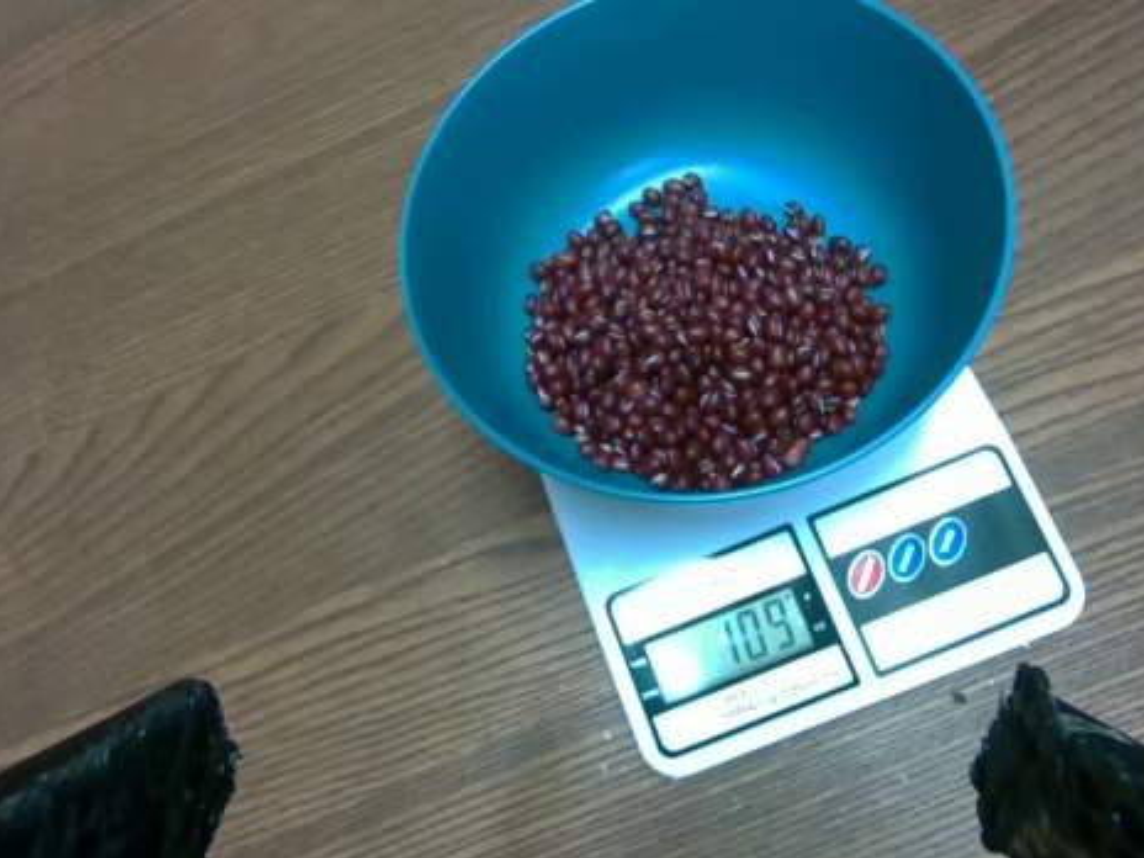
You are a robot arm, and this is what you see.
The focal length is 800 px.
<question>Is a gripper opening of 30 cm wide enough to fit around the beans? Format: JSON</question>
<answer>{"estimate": true}</answer>
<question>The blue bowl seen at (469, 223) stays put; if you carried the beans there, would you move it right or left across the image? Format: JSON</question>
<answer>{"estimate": "left"}</answer>
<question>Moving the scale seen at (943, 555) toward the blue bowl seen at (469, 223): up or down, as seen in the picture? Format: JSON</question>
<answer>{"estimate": "up"}</answer>
